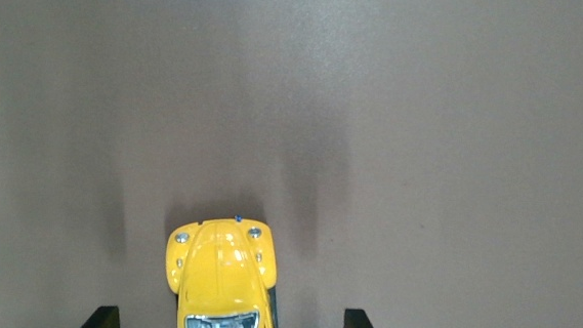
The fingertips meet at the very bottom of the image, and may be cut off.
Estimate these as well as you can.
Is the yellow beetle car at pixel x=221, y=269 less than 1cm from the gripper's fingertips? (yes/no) No.
